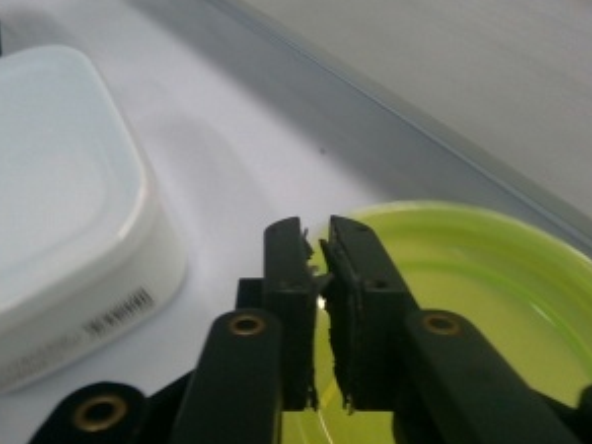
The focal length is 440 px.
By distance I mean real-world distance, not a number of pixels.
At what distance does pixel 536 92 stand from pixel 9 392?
0.276 metres

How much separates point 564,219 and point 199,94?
20.0 cm

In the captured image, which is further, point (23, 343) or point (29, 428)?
point (29, 428)

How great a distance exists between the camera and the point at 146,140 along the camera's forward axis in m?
0.245

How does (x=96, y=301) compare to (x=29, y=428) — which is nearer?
(x=96, y=301)

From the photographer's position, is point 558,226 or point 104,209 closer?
point 104,209

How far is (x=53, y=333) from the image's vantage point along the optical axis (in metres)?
0.148

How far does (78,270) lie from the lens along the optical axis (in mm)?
131

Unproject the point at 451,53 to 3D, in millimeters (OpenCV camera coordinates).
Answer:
(82, -89, 238)

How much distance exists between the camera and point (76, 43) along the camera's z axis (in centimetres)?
29.6

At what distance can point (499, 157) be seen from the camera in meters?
0.200

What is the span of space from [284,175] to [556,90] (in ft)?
0.453

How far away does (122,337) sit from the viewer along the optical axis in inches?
7.39

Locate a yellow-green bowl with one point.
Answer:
(505, 290)

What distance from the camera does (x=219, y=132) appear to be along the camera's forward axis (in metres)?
0.244

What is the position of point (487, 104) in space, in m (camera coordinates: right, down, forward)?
(0.092, -0.057, 0.217)

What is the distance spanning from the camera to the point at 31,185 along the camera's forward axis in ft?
0.482

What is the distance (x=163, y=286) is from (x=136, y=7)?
0.772ft
